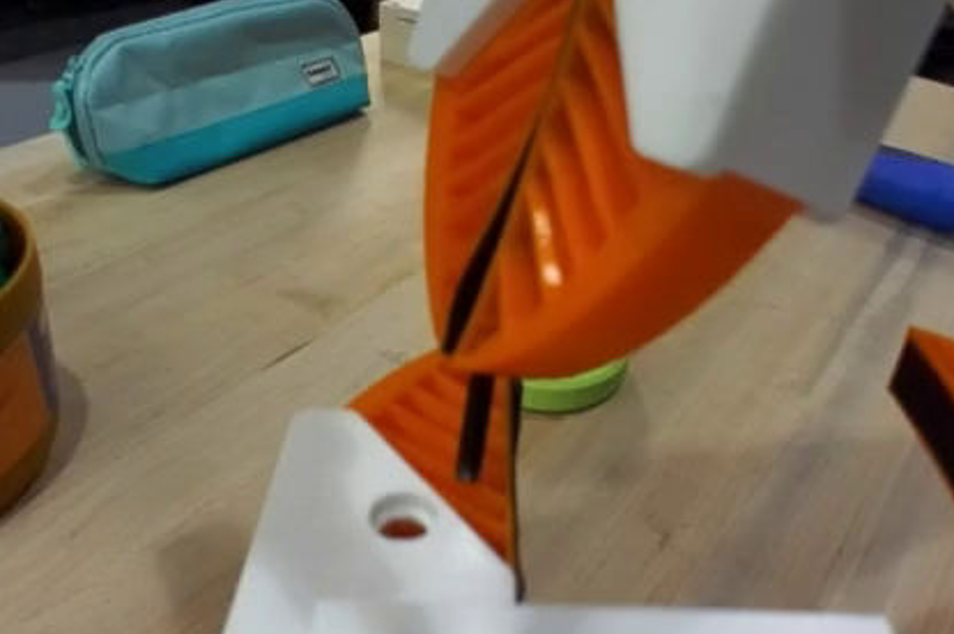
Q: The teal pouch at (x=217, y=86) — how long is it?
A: about 228 mm
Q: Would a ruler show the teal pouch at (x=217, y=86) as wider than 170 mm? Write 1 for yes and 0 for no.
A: 0
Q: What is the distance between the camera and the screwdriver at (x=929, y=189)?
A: about 582 mm
